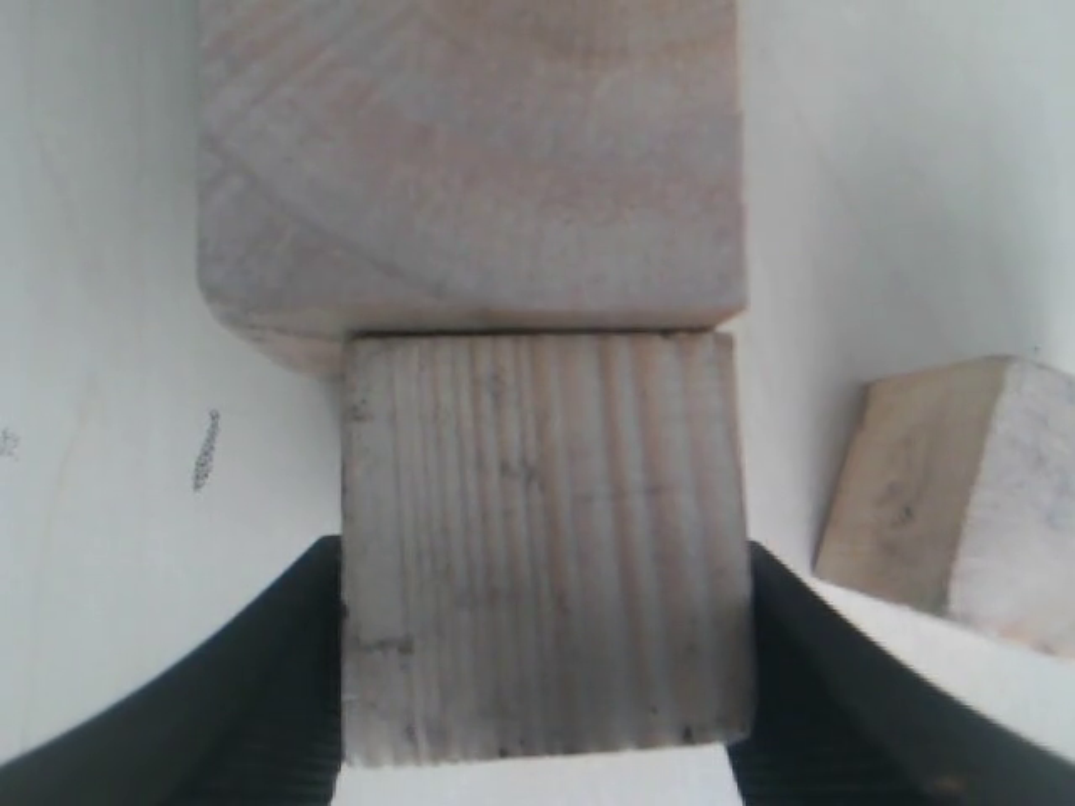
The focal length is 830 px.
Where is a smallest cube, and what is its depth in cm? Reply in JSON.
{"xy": [964, 504], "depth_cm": 11.6}
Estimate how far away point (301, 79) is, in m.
0.084
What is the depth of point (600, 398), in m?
0.092
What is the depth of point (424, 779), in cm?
14.4
